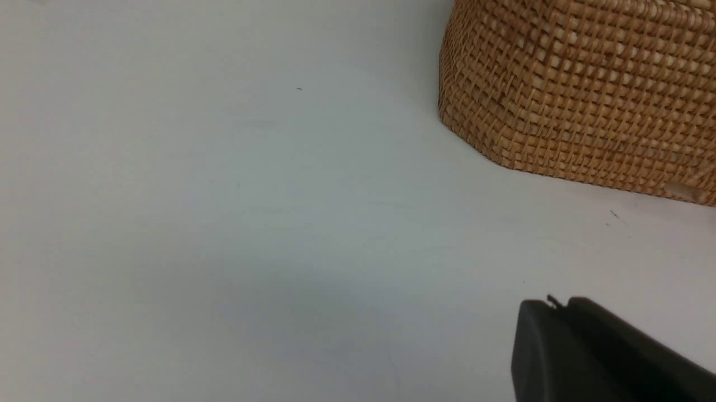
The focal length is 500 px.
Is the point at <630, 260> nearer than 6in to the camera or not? nope
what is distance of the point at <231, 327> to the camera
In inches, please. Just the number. 8.3
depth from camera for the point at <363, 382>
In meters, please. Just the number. 0.206
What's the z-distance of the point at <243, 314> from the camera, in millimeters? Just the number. 217
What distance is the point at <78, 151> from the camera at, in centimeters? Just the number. 26.5
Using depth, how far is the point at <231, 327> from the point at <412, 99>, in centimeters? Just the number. 21.6
